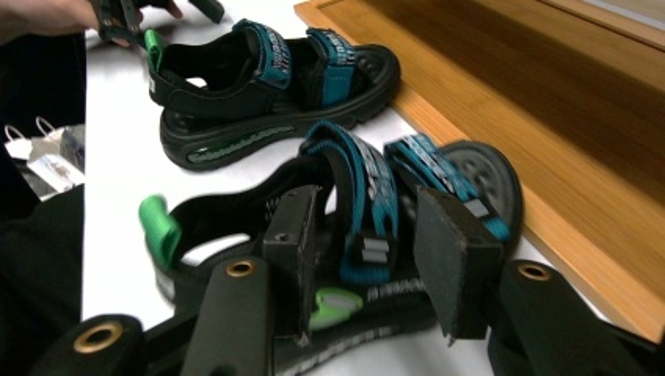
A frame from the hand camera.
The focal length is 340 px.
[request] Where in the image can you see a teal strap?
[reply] (369, 204)
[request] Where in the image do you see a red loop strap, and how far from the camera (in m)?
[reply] No red loop strap visible
